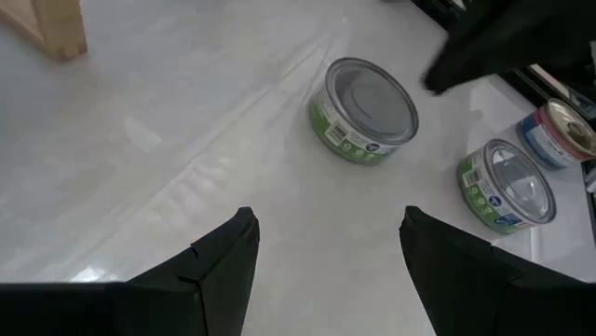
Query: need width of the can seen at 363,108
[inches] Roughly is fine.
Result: approx. 3 in
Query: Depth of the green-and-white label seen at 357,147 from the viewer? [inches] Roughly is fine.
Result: approx. 9 in
